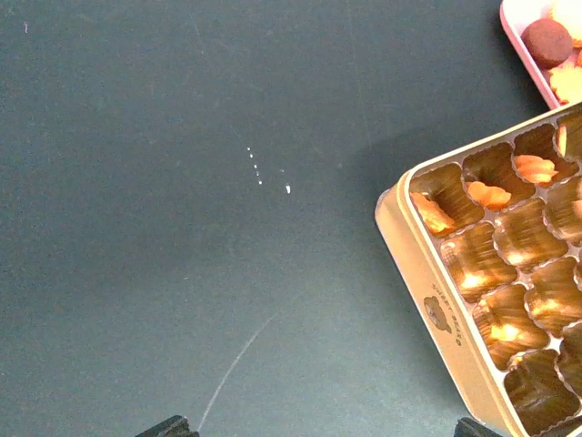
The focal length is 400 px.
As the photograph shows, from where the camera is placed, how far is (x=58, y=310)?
0.831ft

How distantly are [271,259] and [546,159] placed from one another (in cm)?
21.3

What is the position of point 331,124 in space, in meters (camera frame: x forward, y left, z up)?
(0.302, -0.031, 0.072)

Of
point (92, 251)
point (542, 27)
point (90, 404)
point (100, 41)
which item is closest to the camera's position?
point (90, 404)

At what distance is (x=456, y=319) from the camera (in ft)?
0.752

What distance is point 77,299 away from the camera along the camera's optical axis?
25.6 cm

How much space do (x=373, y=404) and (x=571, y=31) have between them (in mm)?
359

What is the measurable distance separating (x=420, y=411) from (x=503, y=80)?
0.277 metres

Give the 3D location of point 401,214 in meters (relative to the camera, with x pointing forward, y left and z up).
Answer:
(0.244, -0.069, 0.003)

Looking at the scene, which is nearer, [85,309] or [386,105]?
[85,309]

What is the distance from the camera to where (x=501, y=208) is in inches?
10.39

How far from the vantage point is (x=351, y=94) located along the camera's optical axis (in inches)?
12.19

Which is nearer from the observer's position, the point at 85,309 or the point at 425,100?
the point at 85,309

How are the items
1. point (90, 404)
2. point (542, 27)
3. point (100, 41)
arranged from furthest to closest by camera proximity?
point (542, 27)
point (100, 41)
point (90, 404)

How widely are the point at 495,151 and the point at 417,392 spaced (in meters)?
0.173

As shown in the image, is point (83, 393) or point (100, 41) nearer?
point (83, 393)

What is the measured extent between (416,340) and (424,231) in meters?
0.088

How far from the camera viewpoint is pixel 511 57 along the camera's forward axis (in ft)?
1.101

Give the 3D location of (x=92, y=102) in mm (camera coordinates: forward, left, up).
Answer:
(286, 138, 81)

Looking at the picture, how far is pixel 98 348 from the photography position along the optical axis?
25.0 cm

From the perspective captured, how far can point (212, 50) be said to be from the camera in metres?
0.306

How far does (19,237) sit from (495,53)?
391 millimetres

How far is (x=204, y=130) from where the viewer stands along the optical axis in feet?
0.951
